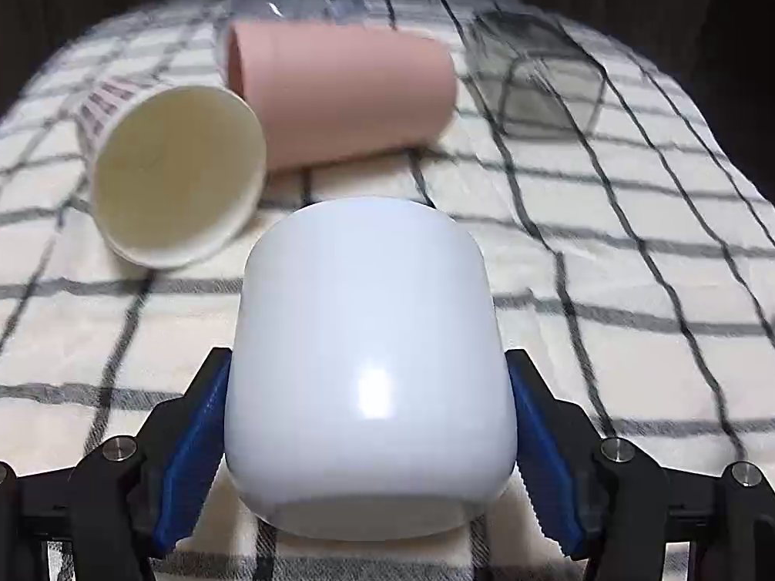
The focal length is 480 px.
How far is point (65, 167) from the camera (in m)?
0.23
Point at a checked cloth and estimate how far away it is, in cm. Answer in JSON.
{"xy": [642, 329], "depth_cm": 17.0}
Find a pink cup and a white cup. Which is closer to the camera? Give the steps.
Pink cup: pixel (349, 98), depth ≈ 20.0 cm
White cup: pixel (368, 367), depth ≈ 8.3 cm
Comparison: 8.3 < 20.0
Closer: white cup
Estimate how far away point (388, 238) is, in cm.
10.1
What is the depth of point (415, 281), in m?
0.10
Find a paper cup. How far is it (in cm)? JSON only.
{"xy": [176, 176], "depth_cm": 16.6}
